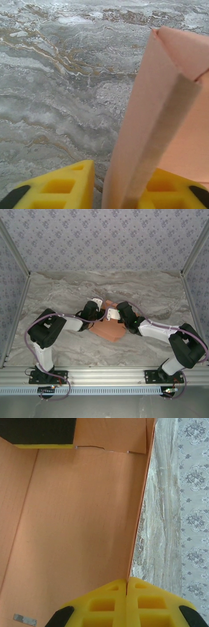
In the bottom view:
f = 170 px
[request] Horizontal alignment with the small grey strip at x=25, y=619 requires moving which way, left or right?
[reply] left
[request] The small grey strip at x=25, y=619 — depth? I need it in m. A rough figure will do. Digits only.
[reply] 0.14
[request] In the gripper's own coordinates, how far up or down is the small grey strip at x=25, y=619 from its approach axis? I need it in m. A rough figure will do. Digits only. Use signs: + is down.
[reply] 0.06
